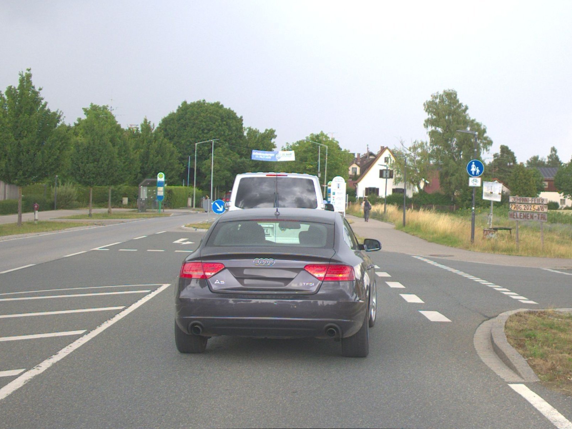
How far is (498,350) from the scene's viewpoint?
40.7ft

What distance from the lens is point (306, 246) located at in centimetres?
1074

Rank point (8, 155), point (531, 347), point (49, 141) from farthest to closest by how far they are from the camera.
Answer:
point (49, 141) > point (8, 155) > point (531, 347)

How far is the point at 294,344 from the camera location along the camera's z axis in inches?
424

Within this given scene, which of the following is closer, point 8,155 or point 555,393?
point 555,393

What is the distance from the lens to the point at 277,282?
416 inches

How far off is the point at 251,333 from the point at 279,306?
0.33m

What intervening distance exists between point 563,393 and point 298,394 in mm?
2102

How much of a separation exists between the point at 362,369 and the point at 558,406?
2.32 metres

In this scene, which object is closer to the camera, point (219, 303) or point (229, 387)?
point (229, 387)

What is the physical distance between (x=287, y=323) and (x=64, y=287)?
32.7ft

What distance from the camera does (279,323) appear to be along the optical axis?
34.0 ft

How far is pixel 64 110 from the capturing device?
59640 millimetres

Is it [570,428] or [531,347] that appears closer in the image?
[570,428]

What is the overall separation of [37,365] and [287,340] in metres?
2.26

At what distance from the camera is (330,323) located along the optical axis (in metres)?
10.4

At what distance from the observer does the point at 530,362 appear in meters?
10.8

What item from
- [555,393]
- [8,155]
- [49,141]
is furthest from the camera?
[49,141]

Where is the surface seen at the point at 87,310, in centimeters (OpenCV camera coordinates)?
(-259, 124, 1600)

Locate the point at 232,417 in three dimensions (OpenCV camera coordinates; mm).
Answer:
(-371, 1393, 8458)

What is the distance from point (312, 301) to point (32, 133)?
50277mm

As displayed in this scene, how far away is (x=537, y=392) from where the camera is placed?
9.58 m

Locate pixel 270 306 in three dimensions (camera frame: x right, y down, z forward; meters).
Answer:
(-0.13, 0.78, 10.39)
